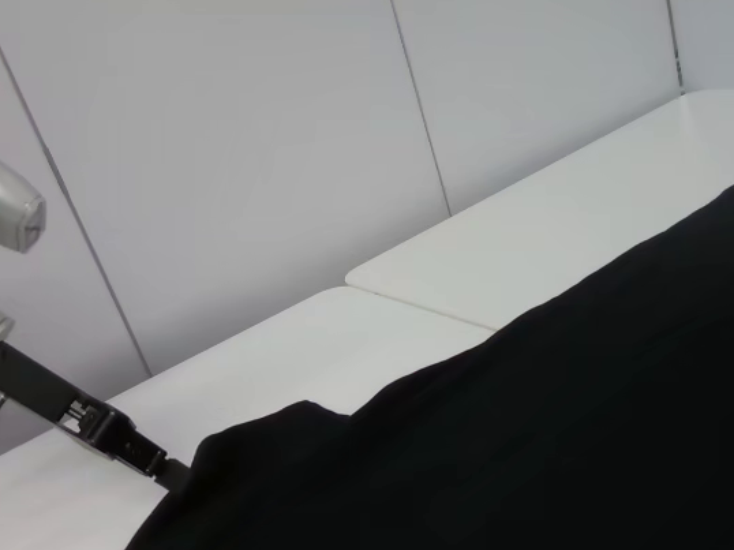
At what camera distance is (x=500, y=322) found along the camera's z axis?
0.651m

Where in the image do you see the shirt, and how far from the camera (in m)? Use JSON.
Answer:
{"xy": [547, 466], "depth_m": 0.464}

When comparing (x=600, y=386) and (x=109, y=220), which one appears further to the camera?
(x=109, y=220)

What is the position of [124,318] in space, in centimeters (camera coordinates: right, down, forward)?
(-24.0, 4.3, 82.5)

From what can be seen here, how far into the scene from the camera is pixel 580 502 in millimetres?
429

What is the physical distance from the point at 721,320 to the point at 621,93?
555 mm

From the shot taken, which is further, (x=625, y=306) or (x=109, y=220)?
(x=109, y=220)

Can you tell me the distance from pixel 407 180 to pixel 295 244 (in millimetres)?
150

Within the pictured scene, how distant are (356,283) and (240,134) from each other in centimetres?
19.1

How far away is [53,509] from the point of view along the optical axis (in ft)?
1.977

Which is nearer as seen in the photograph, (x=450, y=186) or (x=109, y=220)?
(x=109, y=220)

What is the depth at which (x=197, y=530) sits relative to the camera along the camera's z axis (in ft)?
1.657

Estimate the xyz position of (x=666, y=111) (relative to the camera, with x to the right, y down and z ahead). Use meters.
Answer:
(0.372, -0.203, 1.028)

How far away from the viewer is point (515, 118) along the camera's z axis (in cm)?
97.7

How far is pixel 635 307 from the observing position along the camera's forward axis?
60.0 centimetres

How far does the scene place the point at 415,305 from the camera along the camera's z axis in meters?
0.737

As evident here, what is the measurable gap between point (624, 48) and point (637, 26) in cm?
3.0

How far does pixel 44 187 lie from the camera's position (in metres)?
0.773
